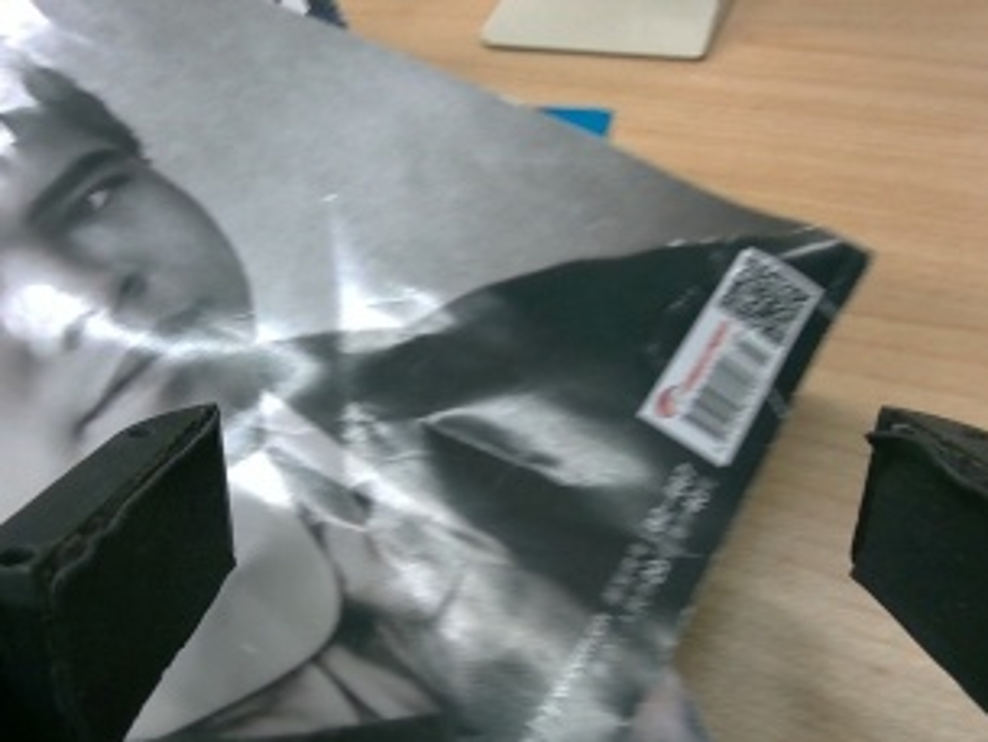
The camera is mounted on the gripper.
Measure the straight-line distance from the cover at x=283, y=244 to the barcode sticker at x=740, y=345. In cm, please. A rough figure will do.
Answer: 9
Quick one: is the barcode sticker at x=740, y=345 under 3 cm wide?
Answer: Yes
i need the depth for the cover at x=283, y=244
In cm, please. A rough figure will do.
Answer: 14
